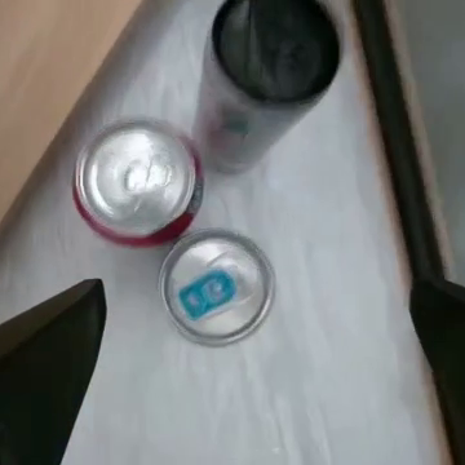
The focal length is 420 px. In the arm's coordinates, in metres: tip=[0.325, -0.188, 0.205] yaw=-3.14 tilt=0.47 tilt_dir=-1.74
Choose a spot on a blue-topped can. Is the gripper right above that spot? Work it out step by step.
Blue-topped can: at (217, 287)
Going straight down, the gripper lands at: (225, 293)
Error right in the image ≈ -0.003 m
Error up in the image ≈ 0.002 m
Image right, in the arm's axes = (cos(yaw), sin(yaw)) = (cos(-3.14), sin(-3.14)) = (-1.000, -0.002)
Image up, in the arm's axes = (-sin(yaw), cos(yaw)) = (0.002, -1.000)
Move = error right * image right + error up * image up = -0.003 * (-1.000, -0.002) + 0.002 * (0.002, -1.000) = (0.003, -0.002) m
Goal = tip + move = (0.325, -0.188) + (0.003, -0.002) = (0.328, -0.190) m
Length of the move = sqrt(0.003^2 + (-0.002)^2) = 0.004 m
Lined up (within 0.02 m)? 0.004 < 0.02, so yes
